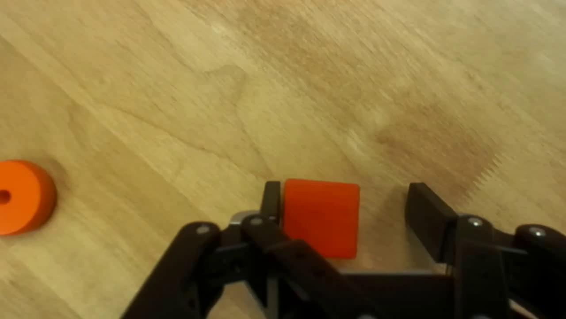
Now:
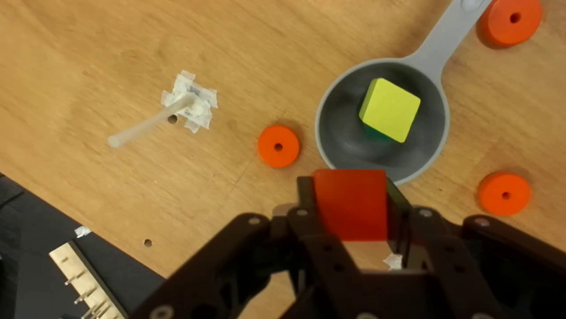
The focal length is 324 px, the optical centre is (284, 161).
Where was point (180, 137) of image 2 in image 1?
out of view
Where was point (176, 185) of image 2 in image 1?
out of view
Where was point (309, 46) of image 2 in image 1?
out of view
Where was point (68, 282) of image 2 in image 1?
out of view
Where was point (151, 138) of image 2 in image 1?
out of view
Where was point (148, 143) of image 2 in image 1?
out of view
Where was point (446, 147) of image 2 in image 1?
out of view
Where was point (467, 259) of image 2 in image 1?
on the gripper
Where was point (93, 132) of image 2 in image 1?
out of view
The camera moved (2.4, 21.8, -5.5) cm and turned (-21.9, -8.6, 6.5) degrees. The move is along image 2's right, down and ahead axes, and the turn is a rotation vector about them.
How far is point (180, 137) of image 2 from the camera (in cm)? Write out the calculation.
Match in image 1: out of view, so can't triangulate
Depth by eye: about 29.5 cm
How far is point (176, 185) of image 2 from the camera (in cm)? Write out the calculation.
Match in image 1: out of view, so can't triangulate
Depth by eye: about 30.9 cm
